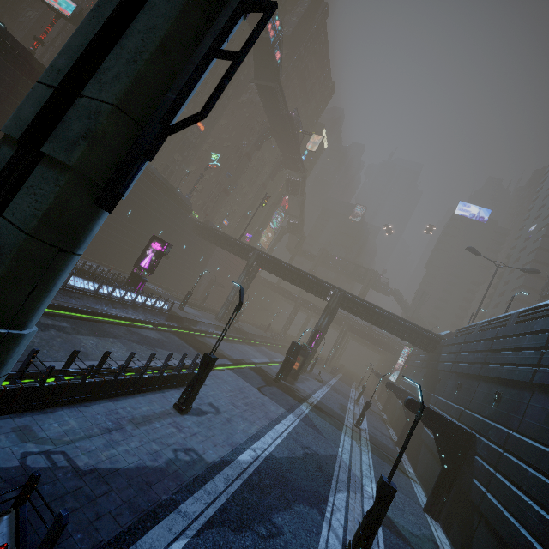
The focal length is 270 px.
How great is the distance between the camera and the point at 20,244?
3.14 m

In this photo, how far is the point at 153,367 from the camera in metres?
14.8

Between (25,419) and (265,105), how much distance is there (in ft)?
189

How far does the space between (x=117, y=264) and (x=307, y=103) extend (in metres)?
69.7

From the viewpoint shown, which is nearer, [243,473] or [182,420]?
[243,473]

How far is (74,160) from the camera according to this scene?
3.22 metres

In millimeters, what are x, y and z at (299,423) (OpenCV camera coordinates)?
(1613, 9488, 17500)

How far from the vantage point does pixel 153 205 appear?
3788cm

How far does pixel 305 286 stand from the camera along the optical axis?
37.9 metres

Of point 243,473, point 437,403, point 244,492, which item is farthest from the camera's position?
point 437,403

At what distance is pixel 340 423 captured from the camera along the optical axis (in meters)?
23.0

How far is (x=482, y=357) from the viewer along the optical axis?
18891mm

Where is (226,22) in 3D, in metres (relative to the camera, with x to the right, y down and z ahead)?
(-0.65, -3.36, 3.66)

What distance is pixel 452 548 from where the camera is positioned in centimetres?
1252

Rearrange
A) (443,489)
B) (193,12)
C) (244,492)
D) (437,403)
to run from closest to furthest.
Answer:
1. (193,12)
2. (244,492)
3. (443,489)
4. (437,403)

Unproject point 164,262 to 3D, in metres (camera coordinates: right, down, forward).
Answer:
(-17.73, -1.86, 44.16)

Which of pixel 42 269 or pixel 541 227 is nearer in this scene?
pixel 42 269

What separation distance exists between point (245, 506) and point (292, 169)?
69.1m

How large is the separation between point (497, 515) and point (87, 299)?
970 inches

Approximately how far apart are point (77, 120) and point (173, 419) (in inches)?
402

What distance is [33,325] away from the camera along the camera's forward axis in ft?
11.8

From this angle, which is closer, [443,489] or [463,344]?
[443,489]

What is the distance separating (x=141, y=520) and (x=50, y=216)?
6705mm
